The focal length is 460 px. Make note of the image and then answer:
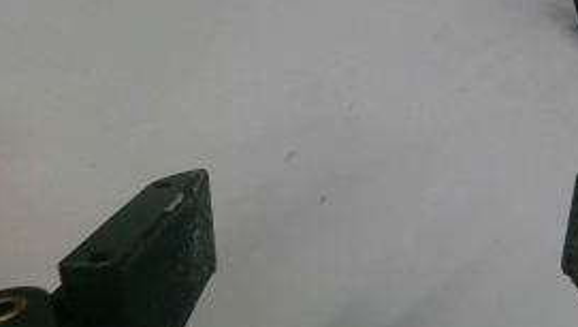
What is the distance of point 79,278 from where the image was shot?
0.07 m

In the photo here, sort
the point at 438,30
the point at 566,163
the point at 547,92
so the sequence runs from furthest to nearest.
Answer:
the point at 438,30 → the point at 547,92 → the point at 566,163

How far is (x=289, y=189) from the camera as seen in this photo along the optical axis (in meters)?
0.17

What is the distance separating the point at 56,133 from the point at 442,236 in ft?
0.47

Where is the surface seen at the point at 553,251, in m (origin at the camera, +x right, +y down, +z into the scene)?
(0.097, 0.032, 0.159)

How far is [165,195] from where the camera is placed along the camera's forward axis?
0.09 m

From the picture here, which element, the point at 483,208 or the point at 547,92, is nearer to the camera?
the point at 483,208

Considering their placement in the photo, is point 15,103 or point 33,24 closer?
point 15,103

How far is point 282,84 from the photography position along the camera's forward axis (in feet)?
0.65

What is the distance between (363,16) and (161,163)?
0.12m

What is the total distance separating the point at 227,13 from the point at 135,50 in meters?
0.04

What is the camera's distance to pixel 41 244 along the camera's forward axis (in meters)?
0.15

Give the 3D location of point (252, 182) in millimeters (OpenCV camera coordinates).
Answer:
(-13, 7, 171)

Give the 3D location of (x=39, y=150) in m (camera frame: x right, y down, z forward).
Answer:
(-0.087, -0.004, 0.174)

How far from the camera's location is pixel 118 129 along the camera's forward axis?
7.13 inches

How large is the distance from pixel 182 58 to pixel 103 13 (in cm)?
4.4

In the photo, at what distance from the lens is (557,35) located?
229mm

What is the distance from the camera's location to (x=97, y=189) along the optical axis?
0.17 meters

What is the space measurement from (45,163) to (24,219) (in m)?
0.02

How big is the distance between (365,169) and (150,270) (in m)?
0.12

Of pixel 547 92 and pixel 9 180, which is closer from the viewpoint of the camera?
pixel 9 180

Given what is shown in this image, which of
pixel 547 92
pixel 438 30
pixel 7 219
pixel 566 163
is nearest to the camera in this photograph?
pixel 7 219

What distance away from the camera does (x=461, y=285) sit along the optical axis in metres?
0.15
